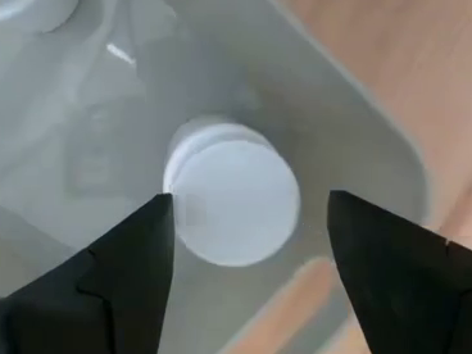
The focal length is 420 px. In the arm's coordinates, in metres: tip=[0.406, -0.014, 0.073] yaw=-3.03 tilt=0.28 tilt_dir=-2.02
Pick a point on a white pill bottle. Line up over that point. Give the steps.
White pill bottle: pixel (232, 195)
Spot straight below the gripper: (246, 202)
Gap right in the image ≈ -0.004 m
Gap up in the image ≈ 0.001 m
Image right, in the arm's axes = (cos(yaw), sin(yaw)) = (cos(-3.03), sin(-3.03)) = (-0.994, -0.111)
Image up, in the arm's axes = (-sin(yaw), cos(yaw)) = (0.111, -0.994)
Move = gap right * image right + gap up * image up = -0.004 * (-0.994, -0.111) + 0.001 * (0.111, -0.994) = (0.004, -0.001) m
Goal = tip + move = (0.406, -0.014) + (0.004, -0.001) = (0.410, -0.015) m
Length of the move = sqrt(0.004^2 + (-0.001)^2) = 0.004 m
Lined up before moving (within 0.02 m)? 0.004 < 0.02, so yes
